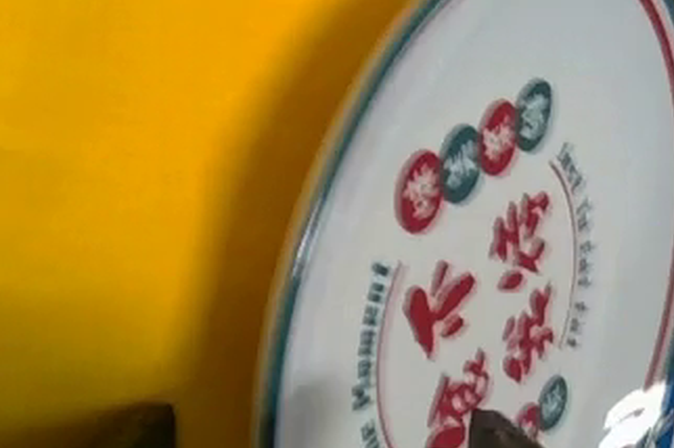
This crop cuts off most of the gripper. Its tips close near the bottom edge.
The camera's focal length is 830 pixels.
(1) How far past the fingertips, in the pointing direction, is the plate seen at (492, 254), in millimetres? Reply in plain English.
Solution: Counting only the direction the gripper points, the plate seen at (492, 254) is ahead of the jaw tips by 69 mm.
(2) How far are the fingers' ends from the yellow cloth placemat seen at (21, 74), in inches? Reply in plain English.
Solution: Right now, the yellow cloth placemat seen at (21, 74) is 3 in from the gripper tips.
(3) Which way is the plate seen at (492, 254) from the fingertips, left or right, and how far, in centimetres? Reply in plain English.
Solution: Compared with the fingertips, the plate seen at (492, 254) sits off to the side by 4 cm right.
